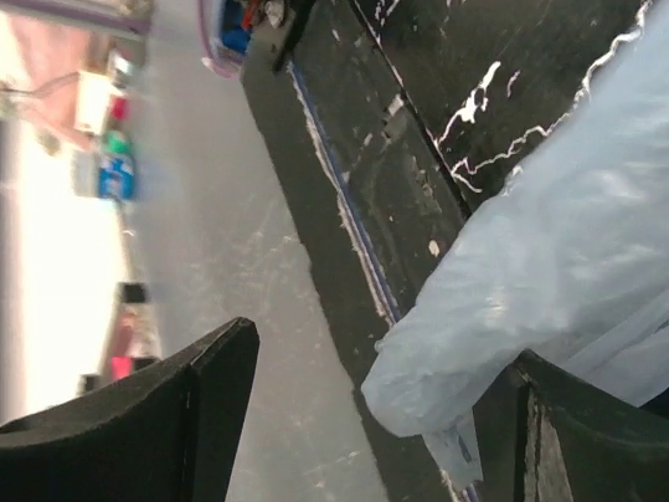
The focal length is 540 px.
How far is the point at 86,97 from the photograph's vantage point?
2.782 feet

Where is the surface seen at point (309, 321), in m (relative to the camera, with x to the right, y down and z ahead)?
(-0.014, 0.043, 0.328)

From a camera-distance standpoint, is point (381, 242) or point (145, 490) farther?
point (381, 242)

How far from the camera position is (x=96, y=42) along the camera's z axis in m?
0.831

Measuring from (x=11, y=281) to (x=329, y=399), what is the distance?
2.148 metres

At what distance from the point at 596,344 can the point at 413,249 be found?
0.136m

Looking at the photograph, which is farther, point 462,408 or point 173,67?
point 173,67

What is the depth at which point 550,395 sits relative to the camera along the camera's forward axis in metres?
0.085

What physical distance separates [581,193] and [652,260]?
0.063 ft

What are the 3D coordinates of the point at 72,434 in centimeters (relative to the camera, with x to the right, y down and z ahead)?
(-3.4, 2.4, 7.2)

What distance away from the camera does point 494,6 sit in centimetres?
20.5

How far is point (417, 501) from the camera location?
0.238 metres

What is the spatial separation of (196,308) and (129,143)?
386 mm

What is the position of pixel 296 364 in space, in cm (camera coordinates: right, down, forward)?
(-2.4, 7.2, 34.4)

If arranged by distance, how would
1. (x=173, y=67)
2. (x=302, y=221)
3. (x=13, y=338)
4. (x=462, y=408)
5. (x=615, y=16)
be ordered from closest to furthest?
(x=462, y=408) → (x=615, y=16) → (x=302, y=221) → (x=173, y=67) → (x=13, y=338)

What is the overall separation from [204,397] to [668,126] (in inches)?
4.09

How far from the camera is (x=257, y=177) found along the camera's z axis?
1.320 feet

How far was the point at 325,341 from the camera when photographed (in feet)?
1.022

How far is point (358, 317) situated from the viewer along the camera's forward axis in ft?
0.928

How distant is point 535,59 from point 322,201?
15.8 cm

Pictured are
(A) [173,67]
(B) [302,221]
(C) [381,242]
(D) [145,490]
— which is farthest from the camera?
(A) [173,67]

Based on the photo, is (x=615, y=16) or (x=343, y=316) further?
(x=343, y=316)

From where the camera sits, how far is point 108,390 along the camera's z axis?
96 millimetres
